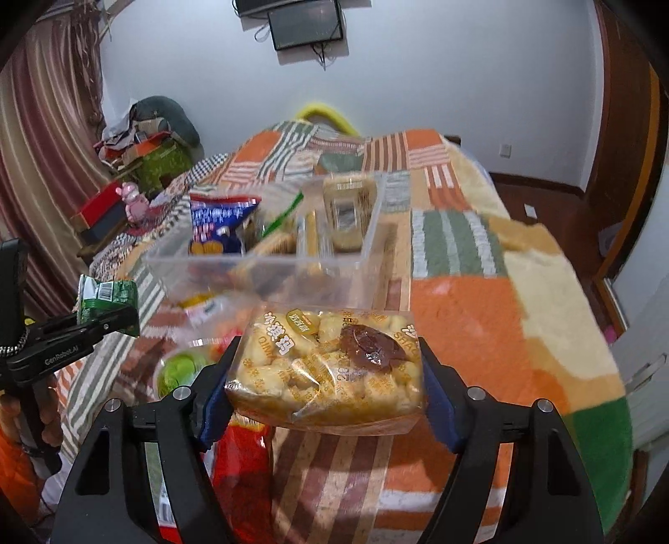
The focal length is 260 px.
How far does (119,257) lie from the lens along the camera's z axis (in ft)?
2.26

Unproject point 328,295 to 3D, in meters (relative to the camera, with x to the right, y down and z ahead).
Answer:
(0.001, 0.013, 0.190)

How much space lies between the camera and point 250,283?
8.14 inches

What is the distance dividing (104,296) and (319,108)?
156.1 cm

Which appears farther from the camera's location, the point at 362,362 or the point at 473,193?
the point at 473,193

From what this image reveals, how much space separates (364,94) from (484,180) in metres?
1.17

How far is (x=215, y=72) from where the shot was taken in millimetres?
1145

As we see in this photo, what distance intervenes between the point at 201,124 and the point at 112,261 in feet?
4.18

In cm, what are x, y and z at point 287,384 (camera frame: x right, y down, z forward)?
(-1.4, 3.7, 8.4)

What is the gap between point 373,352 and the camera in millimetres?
92

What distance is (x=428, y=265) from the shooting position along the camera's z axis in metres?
0.24

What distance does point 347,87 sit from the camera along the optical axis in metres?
1.21

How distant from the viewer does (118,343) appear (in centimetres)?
26.6

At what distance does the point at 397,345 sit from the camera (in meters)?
0.10

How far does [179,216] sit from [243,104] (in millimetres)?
1217

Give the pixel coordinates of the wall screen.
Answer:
(305, 23)

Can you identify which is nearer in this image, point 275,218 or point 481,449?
point 481,449

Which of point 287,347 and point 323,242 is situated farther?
point 323,242
